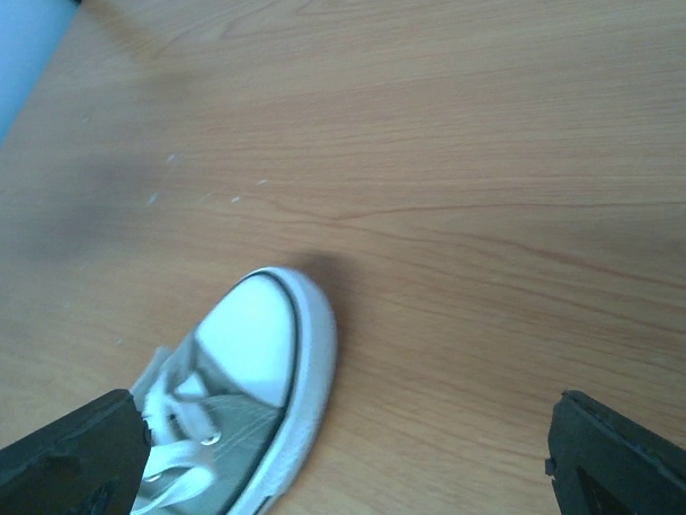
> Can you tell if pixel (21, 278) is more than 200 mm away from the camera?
yes
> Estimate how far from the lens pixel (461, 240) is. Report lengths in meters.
That's 0.22 m.
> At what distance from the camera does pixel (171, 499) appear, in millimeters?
I'd say 193 mm.
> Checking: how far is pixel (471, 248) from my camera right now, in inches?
I'd say 9 in.
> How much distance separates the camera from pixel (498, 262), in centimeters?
Its depth is about 21 cm.
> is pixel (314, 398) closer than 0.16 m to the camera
no
